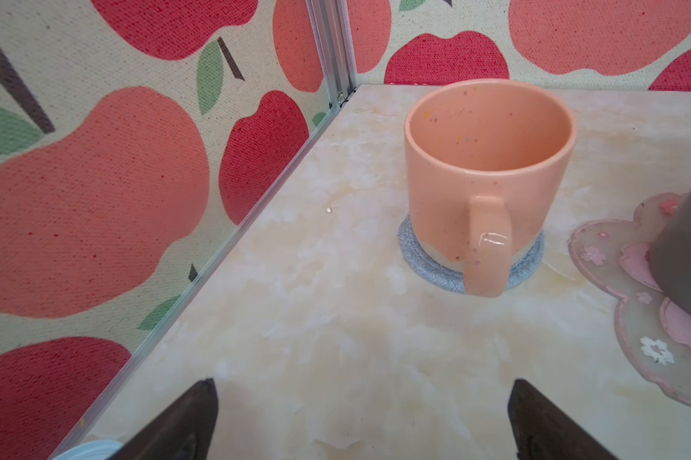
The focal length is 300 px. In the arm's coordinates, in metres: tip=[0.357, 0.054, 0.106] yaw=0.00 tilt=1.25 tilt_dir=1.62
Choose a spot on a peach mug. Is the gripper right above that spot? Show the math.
Peach mug: pixel (489, 132)
Going straight down, the gripper lands at: (388, 452)
Gap right in the picture ~ 0.089 m
Gap up in the picture ~ 0.158 m
Picture right, in the arm's axes = (cos(yaw), sin(yaw)) = (cos(0.00), sin(0.00)) = (1.000, 0.000)
Picture up, in the arm's axes = (-sin(yaw), cos(yaw)) = (0.000, 1.000)
Move = gap right * picture right + gap up * picture up = 0.089 * (1.000, 0.000) + 0.158 * (0.000, 1.000) = (0.089, 0.158) m
Goal = tip + move = (0.357, 0.054) + (0.089, 0.158) = (0.446, 0.212) m
Length of the move = sqrt(0.089**2 + 0.158**2) = 0.181 m
Lined up (within 0.02 m)? 0.181 >= 0.02, so no
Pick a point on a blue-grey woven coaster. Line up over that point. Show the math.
Blue-grey woven coaster: pixel (429, 269)
Going straight down, the gripper lands at: (388, 452)
Gap right in the picture ~ 0.038 m
Gap up in the picture ~ 0.102 m
Picture right, in the arm's axes = (cos(yaw), sin(yaw)) = (cos(0.00), sin(0.00)) = (1.000, 0.000)
Picture up, in the arm's axes = (-sin(yaw), cos(yaw)) = (0.000, 1.000)
Move = gap right * picture right + gap up * picture up = 0.038 * (1.000, 0.000) + 0.102 * (0.000, 1.000) = (0.038, 0.102) m
Goal = tip + move = (0.357, 0.054) + (0.038, 0.102) = (0.395, 0.156) m
Length of the move = sqrt(0.038**2 + 0.102**2) = 0.109 m
Already lined up (within 0.02 m)? 0.109 >= 0.02, so no
